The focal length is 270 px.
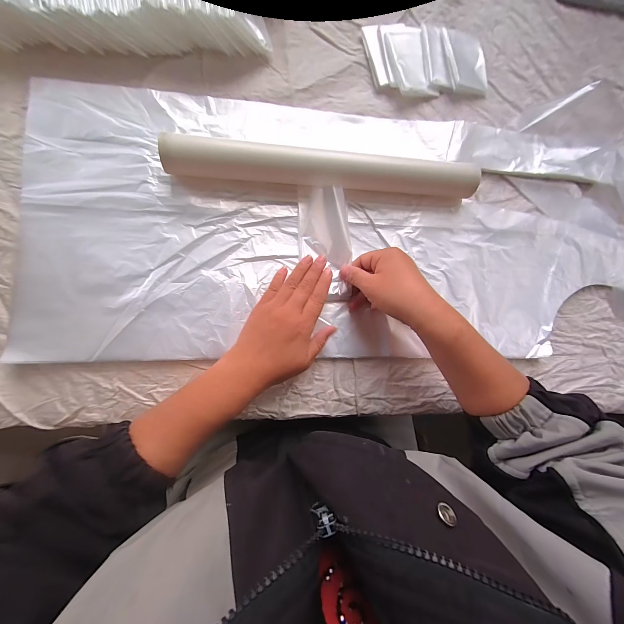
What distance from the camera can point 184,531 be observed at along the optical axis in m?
0.172

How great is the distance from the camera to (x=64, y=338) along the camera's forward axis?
0.931 ft

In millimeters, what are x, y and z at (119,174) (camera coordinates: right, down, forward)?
(-213, -152, 303)

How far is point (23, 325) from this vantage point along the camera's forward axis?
0.281m

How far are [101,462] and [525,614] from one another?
270mm

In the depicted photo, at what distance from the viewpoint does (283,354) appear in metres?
0.270

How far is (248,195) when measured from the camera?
324 millimetres

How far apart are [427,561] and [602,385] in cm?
43.0

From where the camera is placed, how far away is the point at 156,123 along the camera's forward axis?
12.30 inches

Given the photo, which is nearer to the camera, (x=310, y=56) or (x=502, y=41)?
(x=310, y=56)

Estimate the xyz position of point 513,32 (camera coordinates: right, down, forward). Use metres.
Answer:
(0.297, -0.412, 0.403)

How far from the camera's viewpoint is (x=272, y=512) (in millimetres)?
196

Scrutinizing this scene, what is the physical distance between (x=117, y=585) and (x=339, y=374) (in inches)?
9.54

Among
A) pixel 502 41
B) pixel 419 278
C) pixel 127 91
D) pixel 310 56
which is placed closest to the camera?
pixel 419 278

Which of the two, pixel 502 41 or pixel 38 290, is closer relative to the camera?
pixel 38 290

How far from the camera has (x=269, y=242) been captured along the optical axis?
32.7 cm

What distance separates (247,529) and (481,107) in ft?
1.831

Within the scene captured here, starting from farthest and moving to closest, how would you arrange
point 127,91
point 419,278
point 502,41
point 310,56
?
1. point 502,41
2. point 310,56
3. point 127,91
4. point 419,278

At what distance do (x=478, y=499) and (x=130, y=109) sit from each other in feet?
1.674

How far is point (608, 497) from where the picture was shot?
206 mm

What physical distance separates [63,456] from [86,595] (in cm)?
10.5

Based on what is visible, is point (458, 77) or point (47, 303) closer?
point (47, 303)

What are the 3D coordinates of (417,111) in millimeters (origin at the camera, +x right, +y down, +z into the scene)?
(144, -273, 373)
